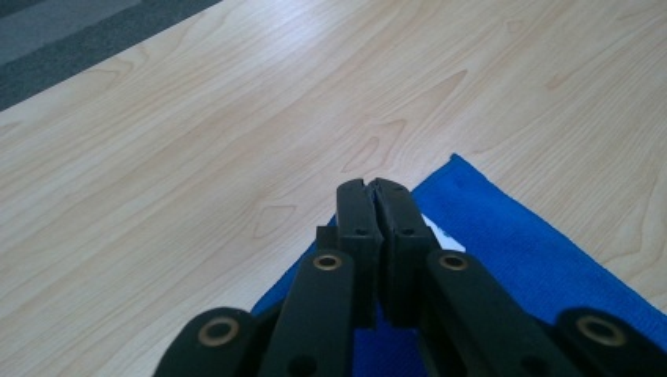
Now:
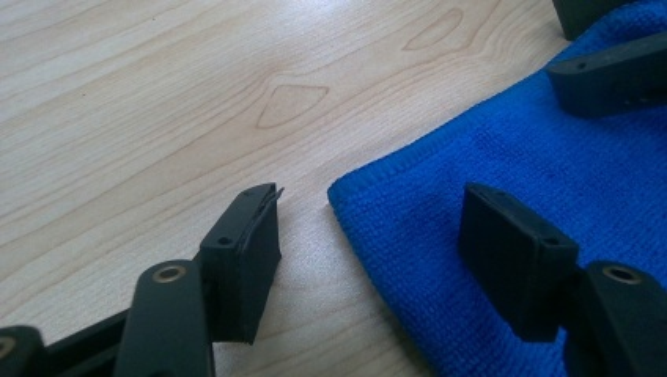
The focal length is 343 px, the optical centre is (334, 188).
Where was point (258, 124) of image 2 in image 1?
[254, 236]
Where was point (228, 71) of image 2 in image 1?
[232, 201]
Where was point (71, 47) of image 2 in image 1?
[131, 196]
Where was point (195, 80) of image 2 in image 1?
[212, 210]
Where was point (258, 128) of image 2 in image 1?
[255, 238]
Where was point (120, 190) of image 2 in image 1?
[175, 289]
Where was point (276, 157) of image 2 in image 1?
[267, 257]
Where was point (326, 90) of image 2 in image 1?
[294, 207]
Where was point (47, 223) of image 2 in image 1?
[135, 315]
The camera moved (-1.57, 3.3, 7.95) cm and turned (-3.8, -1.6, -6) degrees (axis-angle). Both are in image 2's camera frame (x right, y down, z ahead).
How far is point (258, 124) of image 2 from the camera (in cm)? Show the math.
Same point in image 1: (254, 236)
Lens distortion: small
With the camera's turn undone = (254, 236) rotated by (3.8, 1.6, 6) degrees = (261, 205)
Shift in y = 205 - 124 = 81 px
Pixels from centre = 205 - 188 = 17 px
Depth = (focal length * move down - pixels from centre * move ahead) / shift = (343 * 3.3 - 17 * 7.95) / 81 = (1131.9 - 135.15) / 81 = 996.75 / 81 = 12.3 cm
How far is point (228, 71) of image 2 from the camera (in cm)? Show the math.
Same point in image 1: (232, 201)
Lens distortion: small
With the camera's turn undone = (232, 201) rotated by (3.8, 1.6, 6) degrees = (243, 168)
Shift in y = 168 - 71 = 97 px
Pixels from centre = 168 - 188 = -20 px
Depth = (focal length * move down - pixels from centre * move ahead) / shift = (343 * 3.3 - (-20) * 7.95) / 97 = (1131.9 - (-159)) / 97 = 1290.9 / 97 = 13.3 cm
